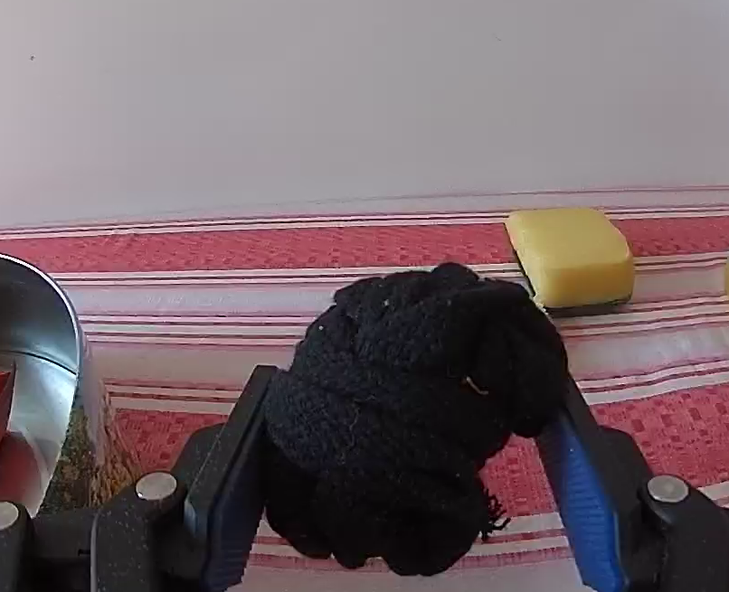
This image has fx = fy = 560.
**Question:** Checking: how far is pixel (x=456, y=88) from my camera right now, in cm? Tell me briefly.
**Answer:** Roughly 35 cm from the viewpoint.

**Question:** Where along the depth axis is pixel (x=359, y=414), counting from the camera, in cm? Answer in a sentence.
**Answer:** I'd estimate 9 cm.

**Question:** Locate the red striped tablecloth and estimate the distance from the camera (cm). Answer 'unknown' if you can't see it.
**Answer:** (x=674, y=408), 21 cm

